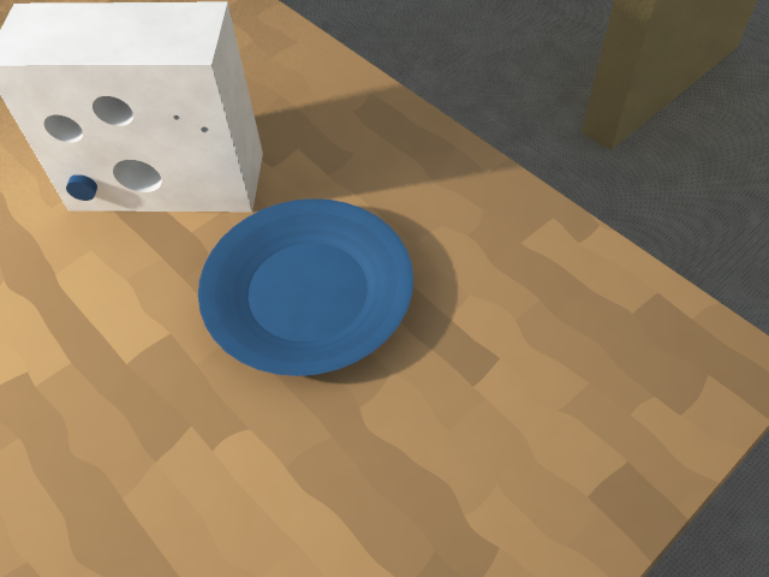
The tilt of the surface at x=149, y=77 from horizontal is 90°.
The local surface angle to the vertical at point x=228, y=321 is 70°.
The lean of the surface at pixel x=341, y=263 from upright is 90°.
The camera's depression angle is 55°.
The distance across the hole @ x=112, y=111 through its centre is 3 cm.
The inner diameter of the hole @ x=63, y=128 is 3 cm.
